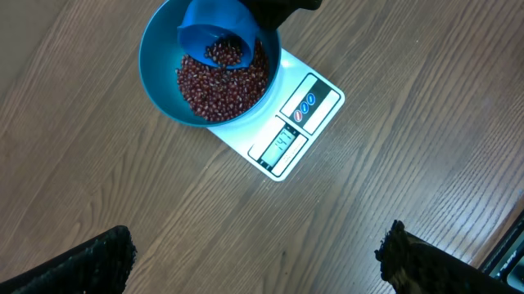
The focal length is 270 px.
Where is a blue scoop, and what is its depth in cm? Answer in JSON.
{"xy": [217, 19], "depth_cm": 26.4}
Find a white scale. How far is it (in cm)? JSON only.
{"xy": [272, 135], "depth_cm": 36.4}
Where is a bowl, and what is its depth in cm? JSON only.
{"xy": [160, 53], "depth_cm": 33.6}
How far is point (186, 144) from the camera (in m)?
0.401
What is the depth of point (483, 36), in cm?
34.9
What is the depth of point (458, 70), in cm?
35.1
